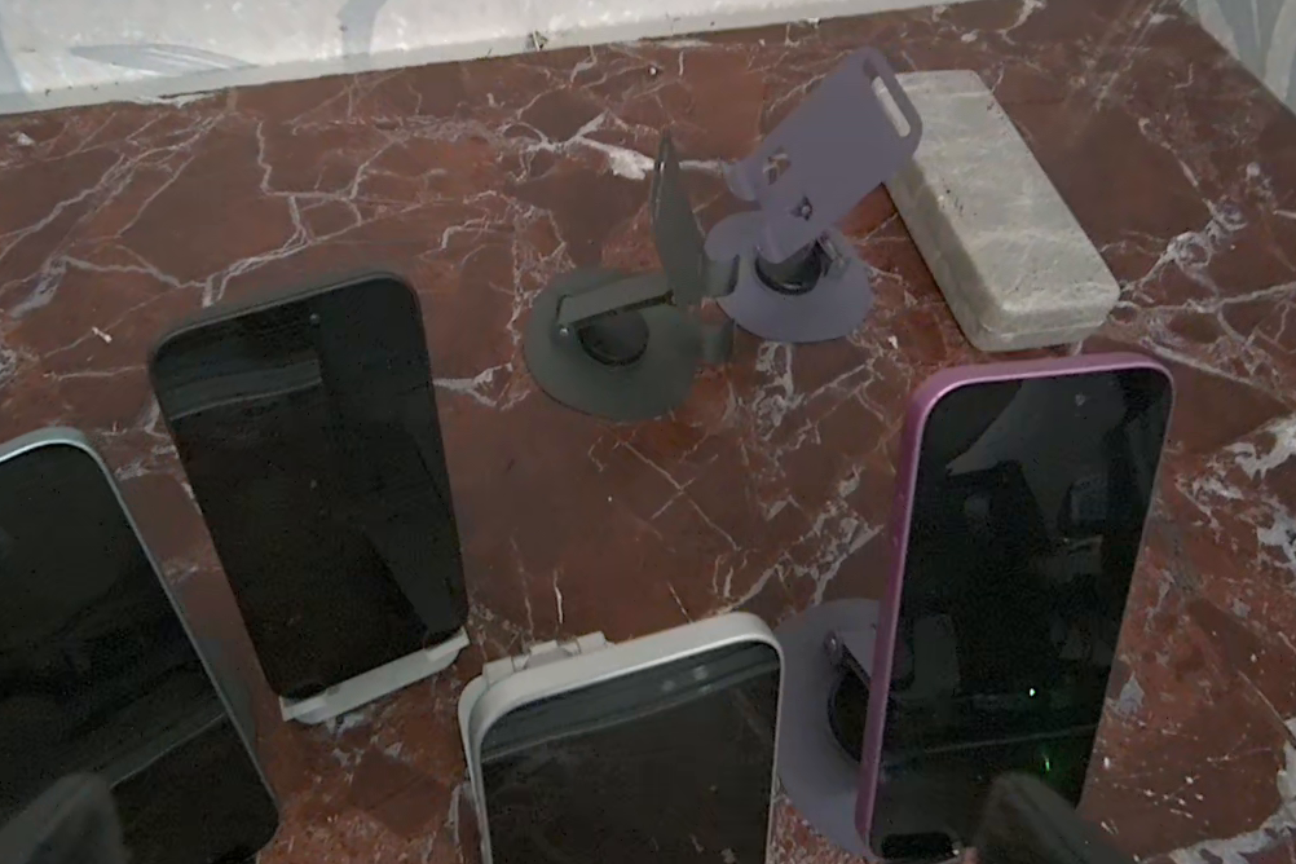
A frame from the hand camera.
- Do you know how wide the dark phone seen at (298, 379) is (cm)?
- 7.1 cm
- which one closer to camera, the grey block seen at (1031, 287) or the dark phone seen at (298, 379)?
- The dark phone
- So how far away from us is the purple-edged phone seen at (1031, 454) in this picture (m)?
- 0.220 m
